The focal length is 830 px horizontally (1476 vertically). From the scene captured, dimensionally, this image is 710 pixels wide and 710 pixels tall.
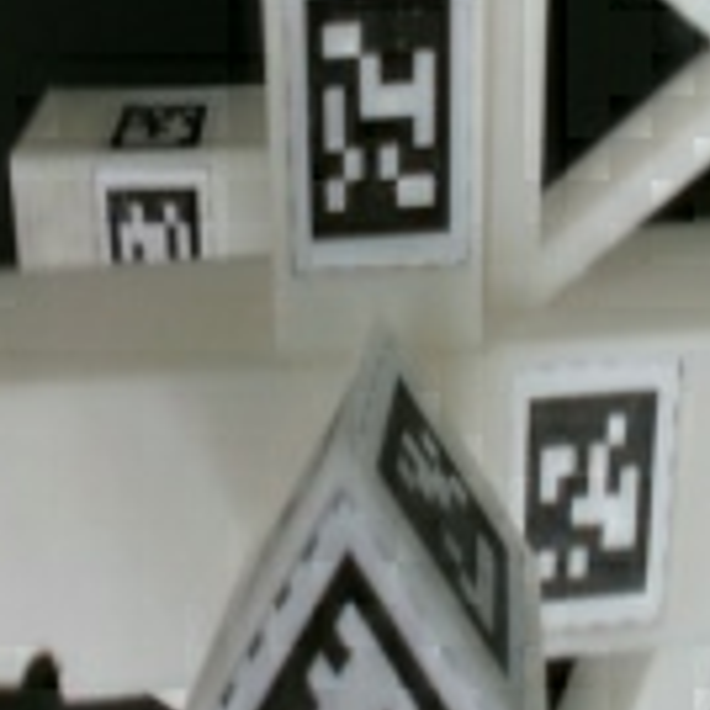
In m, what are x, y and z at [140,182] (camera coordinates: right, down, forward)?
(-0.048, -0.022, 0.186)

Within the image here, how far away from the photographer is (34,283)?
0.447 ft

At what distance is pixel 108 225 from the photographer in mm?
187

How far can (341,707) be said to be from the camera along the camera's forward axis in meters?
0.090

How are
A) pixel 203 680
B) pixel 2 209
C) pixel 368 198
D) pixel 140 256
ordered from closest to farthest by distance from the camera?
pixel 203 680, pixel 368 198, pixel 140 256, pixel 2 209

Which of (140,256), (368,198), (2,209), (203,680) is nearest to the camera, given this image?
(203,680)

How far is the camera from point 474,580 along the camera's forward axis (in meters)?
0.096

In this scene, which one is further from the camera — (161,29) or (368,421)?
(161,29)

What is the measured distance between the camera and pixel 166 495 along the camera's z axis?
0.122 metres

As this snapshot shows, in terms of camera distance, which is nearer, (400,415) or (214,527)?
(400,415)

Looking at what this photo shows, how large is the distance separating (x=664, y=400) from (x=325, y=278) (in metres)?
0.052

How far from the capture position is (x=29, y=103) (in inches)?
8.26

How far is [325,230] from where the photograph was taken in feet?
0.384

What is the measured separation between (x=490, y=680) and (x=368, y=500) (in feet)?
0.055

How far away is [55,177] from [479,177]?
0.353ft

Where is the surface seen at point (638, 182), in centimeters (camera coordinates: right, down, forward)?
(4.3, -1.5, 12.5)

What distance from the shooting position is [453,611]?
0.089m

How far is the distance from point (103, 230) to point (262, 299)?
0.234ft

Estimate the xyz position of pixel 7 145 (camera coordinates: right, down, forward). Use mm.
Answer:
(-88, -30, 212)

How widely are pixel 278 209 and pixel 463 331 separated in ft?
0.093

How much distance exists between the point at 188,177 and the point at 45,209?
0.103 feet

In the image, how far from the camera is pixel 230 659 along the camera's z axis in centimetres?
9.1

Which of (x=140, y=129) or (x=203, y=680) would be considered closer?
(x=203, y=680)
